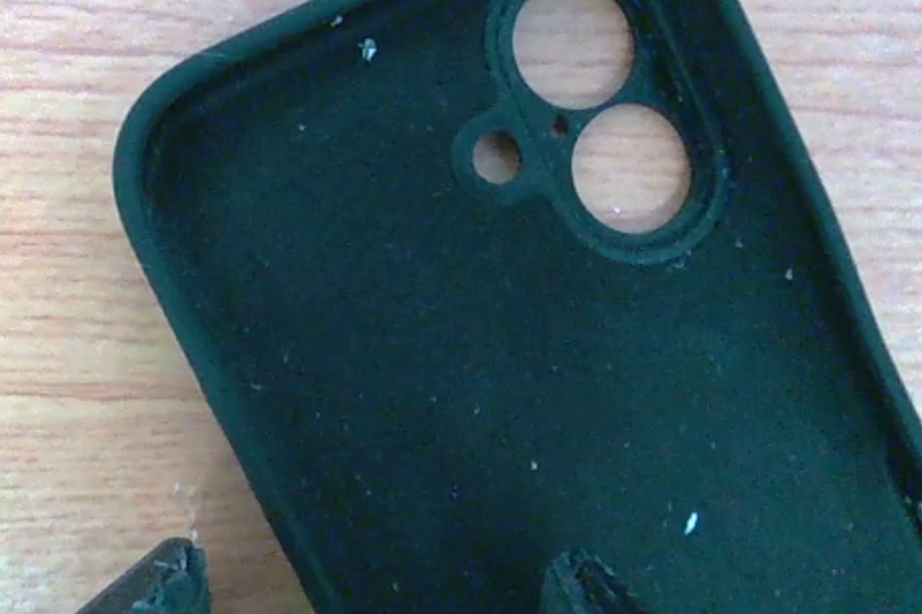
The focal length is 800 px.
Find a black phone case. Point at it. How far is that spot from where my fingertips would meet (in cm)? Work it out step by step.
Where the fingertips would meet: at (382, 574), depth ≈ 9.6 cm
Black phone case: at (467, 384), depth ≈ 9.8 cm
Forward = object depth − fingertip depth = 9.8 − 9.6 = 0.2 cm
Right of the fingertips ≈ 1.0 cm
Down from the fingertips ≈ -2.3 cm
Straight-line distance = √(forward² + right² + down²) = √(0.2² + 1.0² + (-2.3)²) = 2.5 cm
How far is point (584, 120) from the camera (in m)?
0.100
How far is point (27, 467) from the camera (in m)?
0.094
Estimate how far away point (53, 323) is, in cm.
9.4
